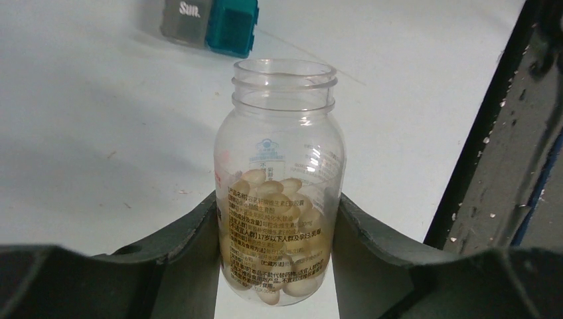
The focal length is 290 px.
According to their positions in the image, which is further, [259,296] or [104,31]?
[104,31]

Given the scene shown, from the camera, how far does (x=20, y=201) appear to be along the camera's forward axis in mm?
193

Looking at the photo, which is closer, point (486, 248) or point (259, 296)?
point (259, 296)

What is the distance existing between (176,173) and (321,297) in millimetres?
145

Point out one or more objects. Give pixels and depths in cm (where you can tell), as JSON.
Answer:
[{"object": "clear open-mouthed bottle", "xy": [282, 166]}, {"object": "tiny teal case", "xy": [229, 23], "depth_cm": 19.2}]

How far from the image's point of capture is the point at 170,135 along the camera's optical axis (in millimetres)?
203

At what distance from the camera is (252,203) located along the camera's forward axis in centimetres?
9.8

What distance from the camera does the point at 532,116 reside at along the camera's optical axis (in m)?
0.23

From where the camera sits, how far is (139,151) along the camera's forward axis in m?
0.20

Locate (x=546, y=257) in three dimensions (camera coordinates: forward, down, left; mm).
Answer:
(33, 11, -30)

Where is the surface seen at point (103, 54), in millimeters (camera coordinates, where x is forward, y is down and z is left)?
(196, -73, 124)

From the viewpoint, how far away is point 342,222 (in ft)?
0.37

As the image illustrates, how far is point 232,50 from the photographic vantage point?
0.636 feet

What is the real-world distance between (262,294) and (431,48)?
0.722ft

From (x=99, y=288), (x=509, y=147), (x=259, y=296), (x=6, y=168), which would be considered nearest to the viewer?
(x=99, y=288)

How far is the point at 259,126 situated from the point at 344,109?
0.464 ft

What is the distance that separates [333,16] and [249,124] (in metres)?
0.16

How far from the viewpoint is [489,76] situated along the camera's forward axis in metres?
0.23
